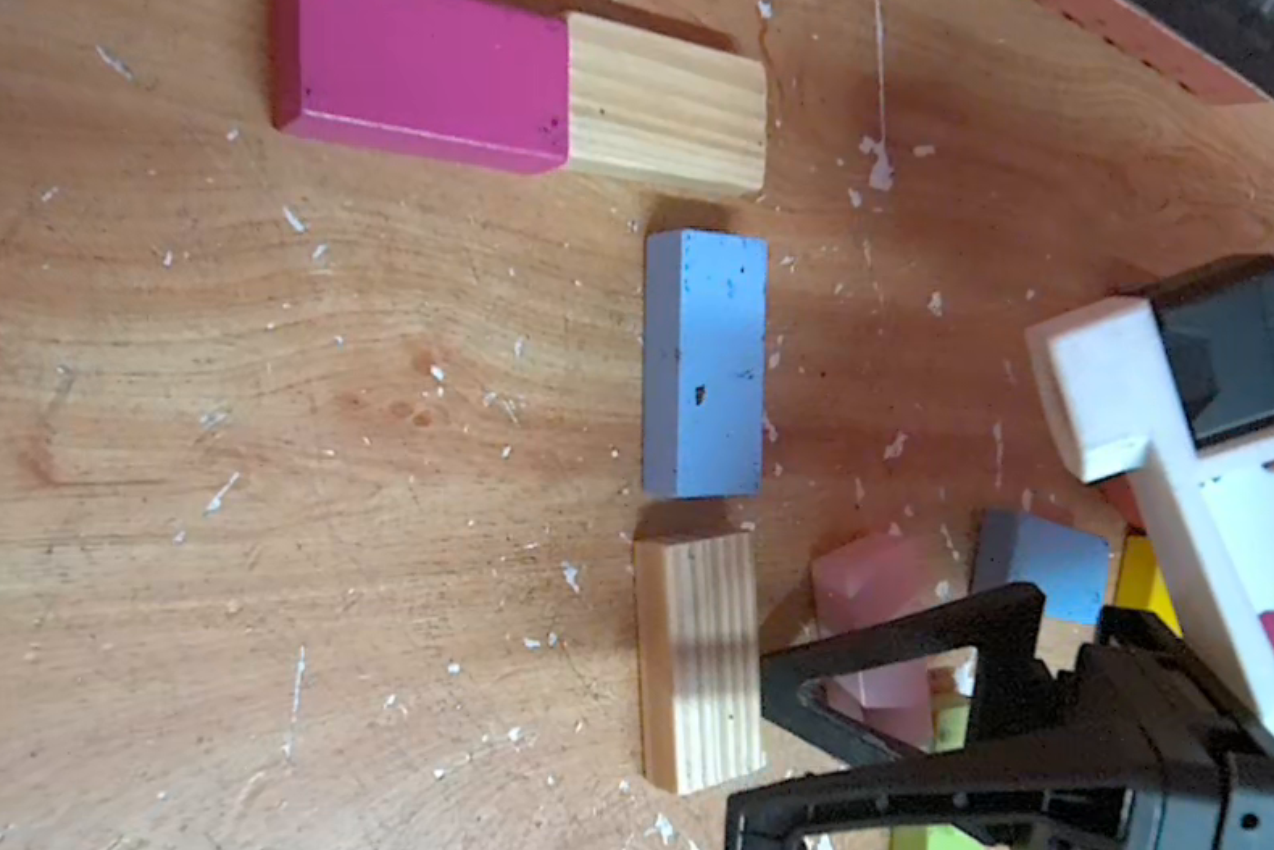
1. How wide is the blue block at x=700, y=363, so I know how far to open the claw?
3.1 centimetres
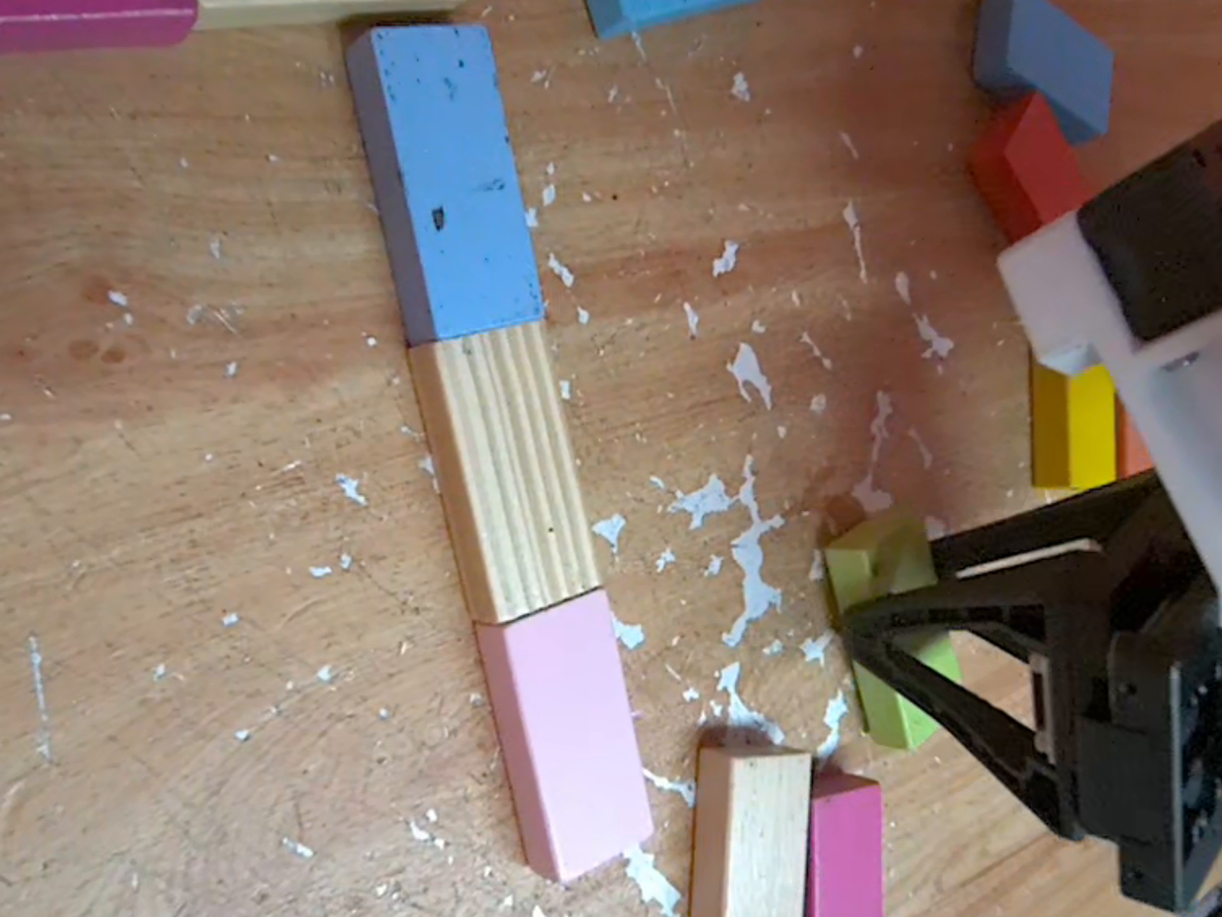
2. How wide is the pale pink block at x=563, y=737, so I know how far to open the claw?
3.2 centimetres
